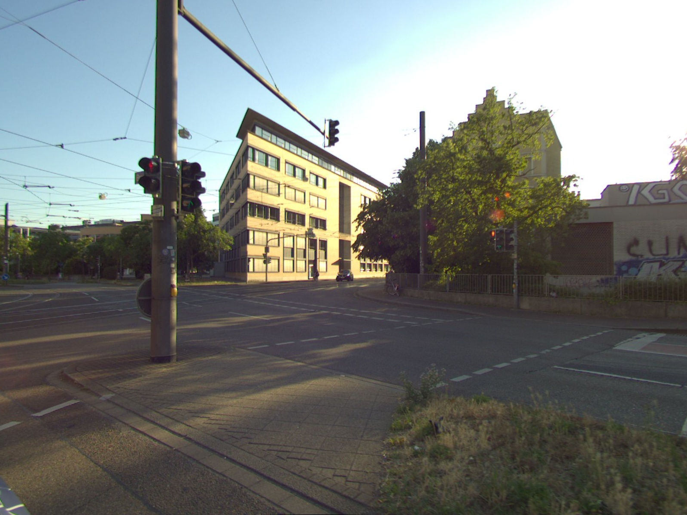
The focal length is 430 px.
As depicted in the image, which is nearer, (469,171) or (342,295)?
(469,171)

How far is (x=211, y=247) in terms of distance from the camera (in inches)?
1861

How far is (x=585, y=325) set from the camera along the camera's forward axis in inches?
554

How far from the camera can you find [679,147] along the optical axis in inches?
1908

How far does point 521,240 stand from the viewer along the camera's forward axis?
19.6 metres

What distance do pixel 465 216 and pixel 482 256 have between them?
201cm

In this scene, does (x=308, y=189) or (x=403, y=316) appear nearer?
(x=403, y=316)

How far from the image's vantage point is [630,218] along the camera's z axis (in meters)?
24.4

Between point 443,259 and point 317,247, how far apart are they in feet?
165

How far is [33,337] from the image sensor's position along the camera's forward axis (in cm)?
1023

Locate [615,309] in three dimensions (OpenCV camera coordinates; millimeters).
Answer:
(9535, 1773, 15627)

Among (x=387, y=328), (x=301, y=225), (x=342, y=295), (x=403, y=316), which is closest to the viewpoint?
(x=387, y=328)

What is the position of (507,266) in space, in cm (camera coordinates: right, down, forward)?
(691, 39, 1856)

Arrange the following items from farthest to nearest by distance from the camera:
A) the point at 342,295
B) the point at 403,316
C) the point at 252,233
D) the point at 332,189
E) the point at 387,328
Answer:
the point at 332,189 → the point at 252,233 → the point at 342,295 → the point at 403,316 → the point at 387,328

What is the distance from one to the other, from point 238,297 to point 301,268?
127 ft

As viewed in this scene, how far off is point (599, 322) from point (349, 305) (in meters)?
10.8

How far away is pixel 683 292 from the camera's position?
14759 millimetres

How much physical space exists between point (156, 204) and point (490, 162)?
577 inches

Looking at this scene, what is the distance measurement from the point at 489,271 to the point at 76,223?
98.4 feet

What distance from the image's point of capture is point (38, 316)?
15.6m

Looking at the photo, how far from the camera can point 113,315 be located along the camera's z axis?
1610 cm

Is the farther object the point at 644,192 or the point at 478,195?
the point at 644,192

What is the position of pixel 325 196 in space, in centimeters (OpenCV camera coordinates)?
(-326, -1042, 7471)
